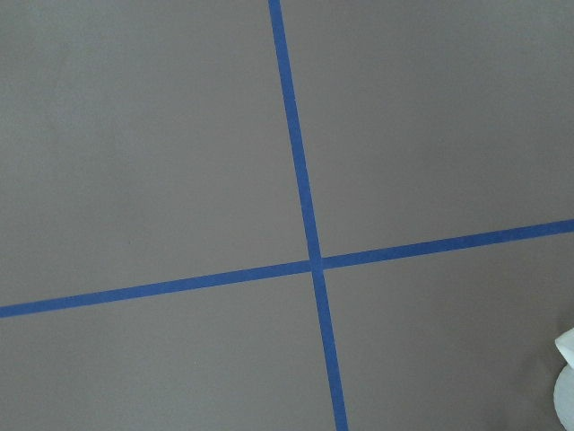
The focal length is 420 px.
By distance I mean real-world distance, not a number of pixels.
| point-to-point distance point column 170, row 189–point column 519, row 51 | 31.3cm |
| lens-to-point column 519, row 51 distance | 34.1cm |
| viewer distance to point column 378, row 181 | 34.8cm |
